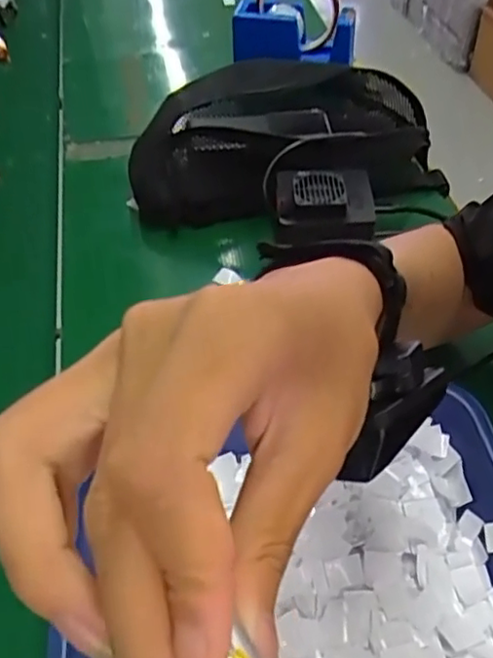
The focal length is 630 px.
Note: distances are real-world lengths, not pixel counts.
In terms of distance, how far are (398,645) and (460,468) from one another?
11.3cm

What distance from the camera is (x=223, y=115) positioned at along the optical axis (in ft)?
1.889

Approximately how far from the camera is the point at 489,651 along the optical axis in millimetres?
295

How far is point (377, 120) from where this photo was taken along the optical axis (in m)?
0.730

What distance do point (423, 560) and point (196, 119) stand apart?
41.8 centimetres

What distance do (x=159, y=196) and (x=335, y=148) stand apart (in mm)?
155

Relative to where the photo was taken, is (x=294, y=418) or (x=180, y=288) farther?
(x=180, y=288)

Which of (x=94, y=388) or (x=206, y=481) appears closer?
(x=206, y=481)

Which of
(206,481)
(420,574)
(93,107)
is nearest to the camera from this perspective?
(206,481)

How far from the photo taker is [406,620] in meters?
0.304

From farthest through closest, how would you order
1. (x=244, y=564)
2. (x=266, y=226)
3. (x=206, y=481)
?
(x=266, y=226) > (x=244, y=564) > (x=206, y=481)

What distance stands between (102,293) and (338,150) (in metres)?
0.255

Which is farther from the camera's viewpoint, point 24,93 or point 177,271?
point 24,93

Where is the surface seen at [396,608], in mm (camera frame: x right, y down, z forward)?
(76, 142, 309)

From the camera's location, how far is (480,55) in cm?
247.8

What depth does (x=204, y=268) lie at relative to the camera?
61.8cm

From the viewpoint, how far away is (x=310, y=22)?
0.764m

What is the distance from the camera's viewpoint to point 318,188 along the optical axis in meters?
0.500

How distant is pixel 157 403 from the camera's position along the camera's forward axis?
129mm

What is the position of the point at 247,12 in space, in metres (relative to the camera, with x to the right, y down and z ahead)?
(0.002, -0.354, 0.722)

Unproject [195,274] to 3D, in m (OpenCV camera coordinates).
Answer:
(-0.050, -0.053, 0.620)

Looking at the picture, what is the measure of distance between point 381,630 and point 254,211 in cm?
37.4

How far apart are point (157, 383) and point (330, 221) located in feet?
1.260
